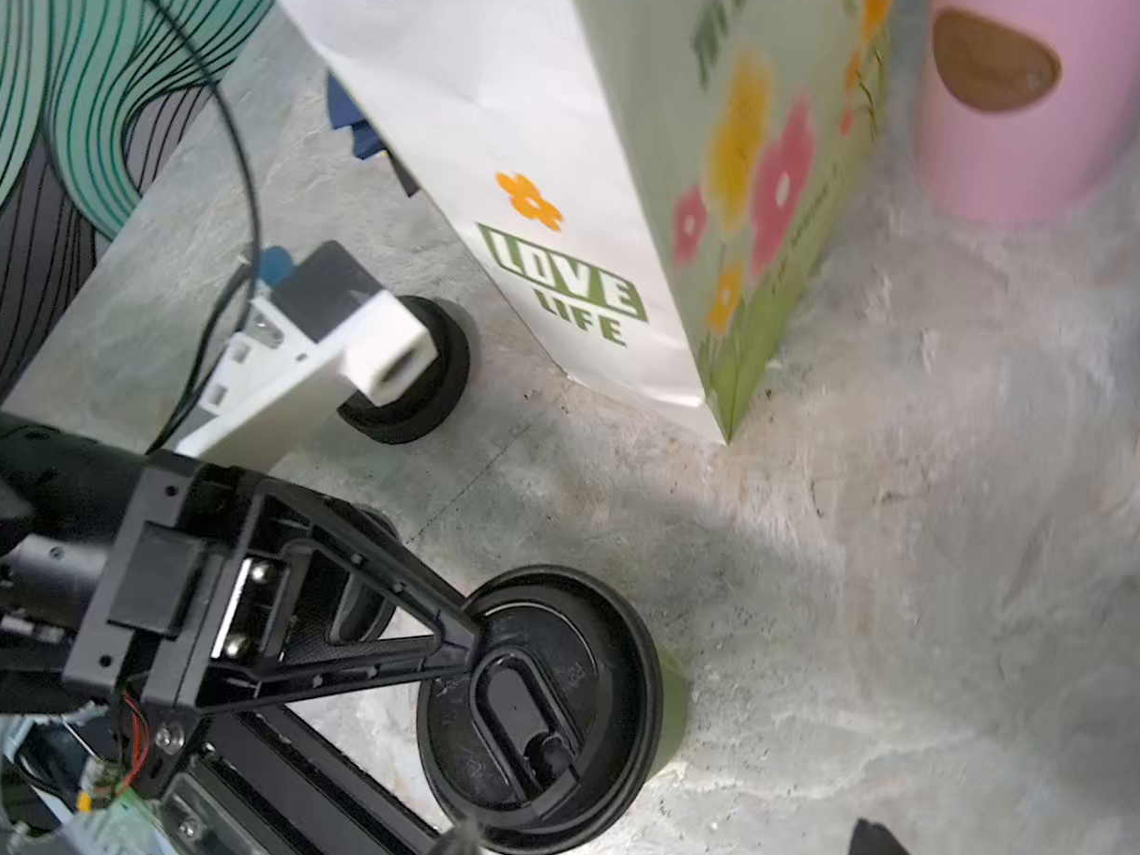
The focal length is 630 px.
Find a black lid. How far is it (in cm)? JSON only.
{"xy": [539, 732], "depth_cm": 19.9}
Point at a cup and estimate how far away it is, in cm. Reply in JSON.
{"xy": [1052, 21], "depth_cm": 23.8}
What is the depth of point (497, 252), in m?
0.255
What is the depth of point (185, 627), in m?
0.178
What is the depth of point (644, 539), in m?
0.339
